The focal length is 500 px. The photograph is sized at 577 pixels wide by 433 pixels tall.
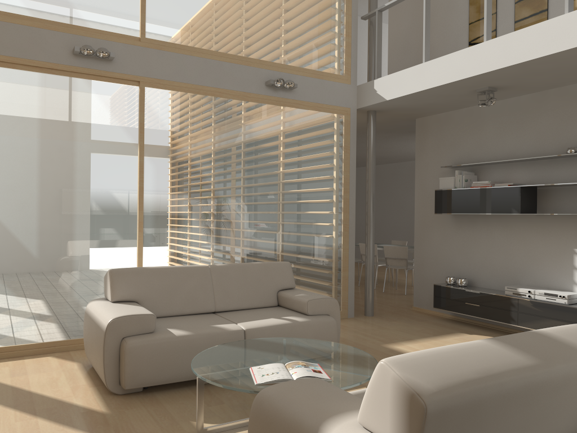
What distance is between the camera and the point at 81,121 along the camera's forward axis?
4803 mm

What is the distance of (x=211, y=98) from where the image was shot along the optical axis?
545cm

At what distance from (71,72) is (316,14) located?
3.00 meters

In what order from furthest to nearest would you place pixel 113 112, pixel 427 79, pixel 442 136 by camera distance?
pixel 442 136 → pixel 427 79 → pixel 113 112

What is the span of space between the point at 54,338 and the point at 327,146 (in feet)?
12.1

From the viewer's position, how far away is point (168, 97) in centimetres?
521

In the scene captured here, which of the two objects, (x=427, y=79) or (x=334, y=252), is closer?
(x=427, y=79)

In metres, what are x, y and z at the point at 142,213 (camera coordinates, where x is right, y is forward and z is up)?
(-1.48, 5.08, 0.03)

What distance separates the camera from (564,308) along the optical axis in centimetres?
492

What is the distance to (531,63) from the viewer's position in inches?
177

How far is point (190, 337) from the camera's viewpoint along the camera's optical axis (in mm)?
3719

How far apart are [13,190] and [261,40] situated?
308 centimetres

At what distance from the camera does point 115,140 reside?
4.96 metres

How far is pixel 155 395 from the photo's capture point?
11.8ft

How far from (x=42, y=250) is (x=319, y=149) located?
10.8ft

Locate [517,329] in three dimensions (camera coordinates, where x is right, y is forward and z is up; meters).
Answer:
(2.61, 5.68, -1.29)

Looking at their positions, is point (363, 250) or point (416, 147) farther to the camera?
point (363, 250)

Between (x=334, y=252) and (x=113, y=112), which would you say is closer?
(x=113, y=112)

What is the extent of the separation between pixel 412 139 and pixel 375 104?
302 centimetres

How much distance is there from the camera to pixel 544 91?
5438 mm

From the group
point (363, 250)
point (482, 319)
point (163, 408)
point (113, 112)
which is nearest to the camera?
point (163, 408)

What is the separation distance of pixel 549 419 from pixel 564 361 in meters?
0.22

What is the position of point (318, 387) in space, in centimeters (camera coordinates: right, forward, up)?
(13, 213, -73)
